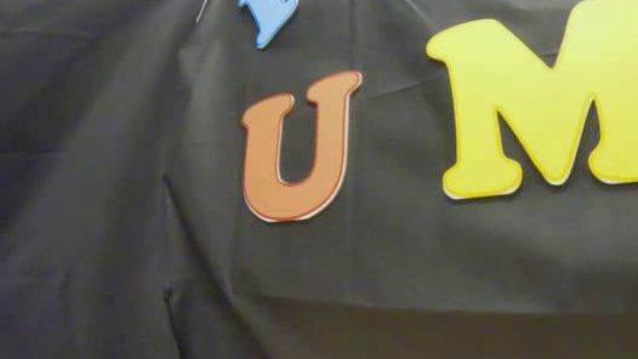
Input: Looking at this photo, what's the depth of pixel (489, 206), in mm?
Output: Somewhere near 473 mm.
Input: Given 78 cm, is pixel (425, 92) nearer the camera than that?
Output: yes
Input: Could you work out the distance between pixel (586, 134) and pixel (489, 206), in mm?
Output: My estimate is 171 mm.
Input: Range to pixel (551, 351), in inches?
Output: It's 14.7 in away.
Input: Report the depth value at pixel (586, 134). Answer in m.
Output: Looks like 0.404 m.
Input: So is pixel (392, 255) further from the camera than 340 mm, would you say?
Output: yes
